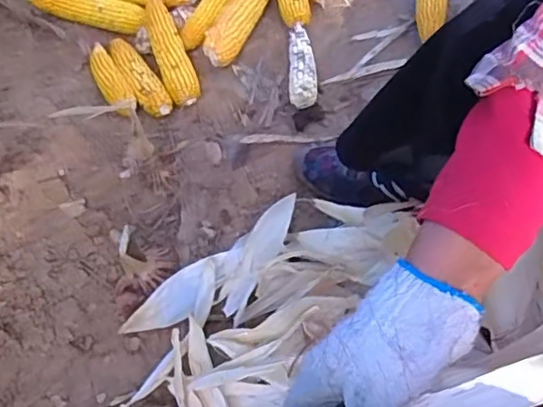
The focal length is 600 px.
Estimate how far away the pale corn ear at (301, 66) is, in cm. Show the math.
Edge pixels: (301, 23), (301, 110)
Real span ≈ 14.4 cm
Apparent span = 110 − 23 = 87 px
Distance from the camera = focal length × real span / apparent span = 600 × 14.4 / 87 = 99.3 cm
